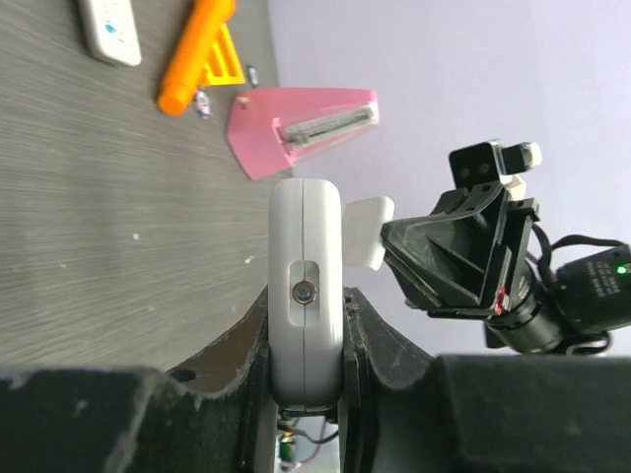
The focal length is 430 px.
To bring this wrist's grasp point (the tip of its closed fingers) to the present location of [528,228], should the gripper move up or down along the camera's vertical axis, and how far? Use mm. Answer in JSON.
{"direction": "up", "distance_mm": 25}

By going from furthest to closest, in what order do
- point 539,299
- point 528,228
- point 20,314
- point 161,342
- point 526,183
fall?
point 526,183, point 161,342, point 539,299, point 528,228, point 20,314

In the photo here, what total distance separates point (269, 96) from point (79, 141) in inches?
13.29

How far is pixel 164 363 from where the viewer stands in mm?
371

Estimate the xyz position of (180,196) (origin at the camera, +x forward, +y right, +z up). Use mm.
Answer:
(437, -137, 41)

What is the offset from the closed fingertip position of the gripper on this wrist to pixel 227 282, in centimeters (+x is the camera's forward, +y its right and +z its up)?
(36.1, -10.4, -3.6)

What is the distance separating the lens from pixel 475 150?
13.78 inches

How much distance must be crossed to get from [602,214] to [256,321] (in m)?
0.863

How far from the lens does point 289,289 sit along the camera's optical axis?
0.316ft

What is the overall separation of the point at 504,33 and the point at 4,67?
32.48 inches

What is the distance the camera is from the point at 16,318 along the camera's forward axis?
245mm

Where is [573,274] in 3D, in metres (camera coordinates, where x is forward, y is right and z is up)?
(0.319, 0.196, -0.029)

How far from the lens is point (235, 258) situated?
1.785ft

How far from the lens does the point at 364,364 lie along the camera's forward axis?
83 mm

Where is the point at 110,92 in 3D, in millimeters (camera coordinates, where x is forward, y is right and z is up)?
(355, -170, 120)

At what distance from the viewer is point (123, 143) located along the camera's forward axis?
0.362m

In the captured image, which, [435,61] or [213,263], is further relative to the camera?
[435,61]

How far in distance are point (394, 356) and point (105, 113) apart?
344 mm

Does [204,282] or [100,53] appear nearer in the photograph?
[100,53]

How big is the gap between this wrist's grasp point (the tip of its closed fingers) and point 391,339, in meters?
0.059

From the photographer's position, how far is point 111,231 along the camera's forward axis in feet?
1.090

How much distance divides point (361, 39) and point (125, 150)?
0.653m

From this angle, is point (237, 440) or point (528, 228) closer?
point (237, 440)

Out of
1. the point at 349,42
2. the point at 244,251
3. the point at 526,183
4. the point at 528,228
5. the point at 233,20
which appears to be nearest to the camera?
the point at 528,228

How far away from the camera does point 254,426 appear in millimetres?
81

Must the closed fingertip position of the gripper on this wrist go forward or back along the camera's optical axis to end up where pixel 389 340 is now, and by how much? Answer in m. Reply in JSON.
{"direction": "back", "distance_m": 0.058}

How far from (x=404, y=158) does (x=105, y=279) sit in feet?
2.154
